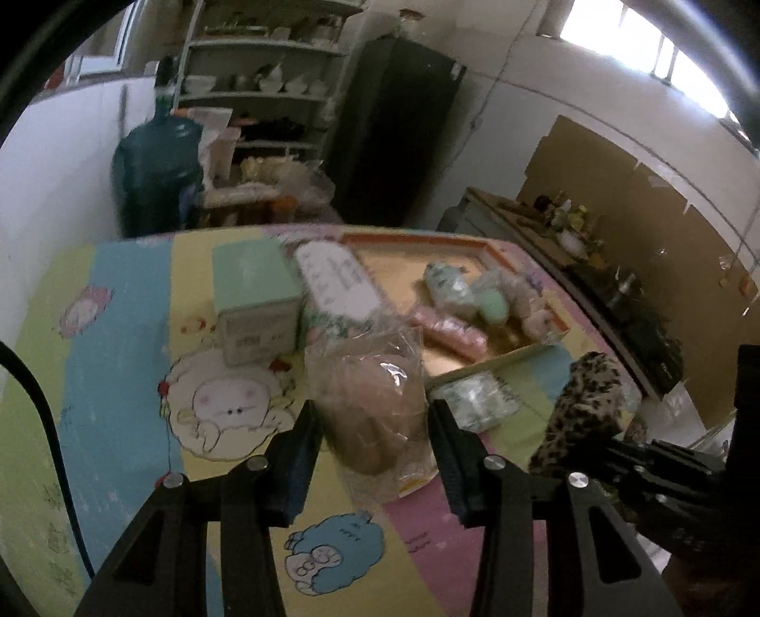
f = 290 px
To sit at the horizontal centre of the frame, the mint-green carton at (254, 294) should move right.
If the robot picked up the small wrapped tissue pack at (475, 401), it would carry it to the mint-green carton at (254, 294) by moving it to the left in the frame.
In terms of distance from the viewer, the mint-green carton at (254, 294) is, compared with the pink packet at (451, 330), closer.
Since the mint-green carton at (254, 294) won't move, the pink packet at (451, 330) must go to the left in the image to meet it.
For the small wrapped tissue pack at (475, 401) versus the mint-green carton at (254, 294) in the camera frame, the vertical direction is down.
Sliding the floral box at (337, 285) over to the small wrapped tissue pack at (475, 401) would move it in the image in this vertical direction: down.
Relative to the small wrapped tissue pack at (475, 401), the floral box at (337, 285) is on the left in the image.
